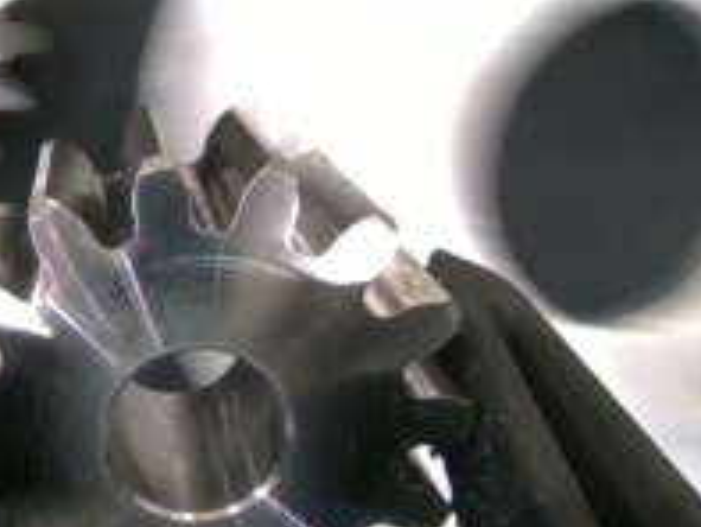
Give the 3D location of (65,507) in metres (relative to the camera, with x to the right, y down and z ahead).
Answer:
(-0.026, 0.022, 0.102)

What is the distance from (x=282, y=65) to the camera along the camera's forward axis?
17.6cm

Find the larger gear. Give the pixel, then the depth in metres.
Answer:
(183,429), 0.113 metres

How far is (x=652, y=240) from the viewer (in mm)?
200

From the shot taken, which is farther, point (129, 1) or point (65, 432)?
point (129, 1)

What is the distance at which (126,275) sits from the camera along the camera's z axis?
0.098m

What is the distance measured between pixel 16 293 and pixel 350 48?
91mm

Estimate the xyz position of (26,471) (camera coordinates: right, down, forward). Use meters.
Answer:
(-0.029, 0.019, 0.100)

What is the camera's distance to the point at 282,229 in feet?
0.335

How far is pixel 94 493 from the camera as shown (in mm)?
102

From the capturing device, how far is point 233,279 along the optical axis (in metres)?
0.100

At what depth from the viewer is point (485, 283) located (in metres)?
0.117

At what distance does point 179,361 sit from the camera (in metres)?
0.114

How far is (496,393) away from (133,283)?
0.032 meters

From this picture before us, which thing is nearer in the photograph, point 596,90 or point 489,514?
point 489,514

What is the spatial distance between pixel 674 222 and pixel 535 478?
0.373 feet

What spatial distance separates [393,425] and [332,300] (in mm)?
13

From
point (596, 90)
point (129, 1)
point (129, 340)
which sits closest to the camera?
point (129, 340)
